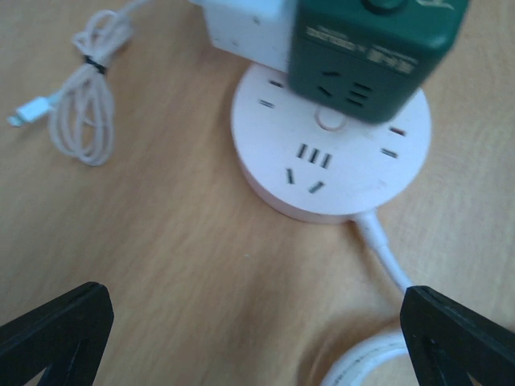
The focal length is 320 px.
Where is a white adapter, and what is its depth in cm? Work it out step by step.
Pixel: (320, 165)
Opposite edges: (233, 135), (422, 165)
Size in pixels = √((422 - 233)² + (165 - 135)²) = 191 px
True size ≈ 9.4 cm
Distance = focal length × true size / size in pixels = 320 × 9.4 / 191 = 15.7 cm
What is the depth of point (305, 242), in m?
0.17
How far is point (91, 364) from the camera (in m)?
0.09
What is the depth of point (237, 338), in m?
0.16
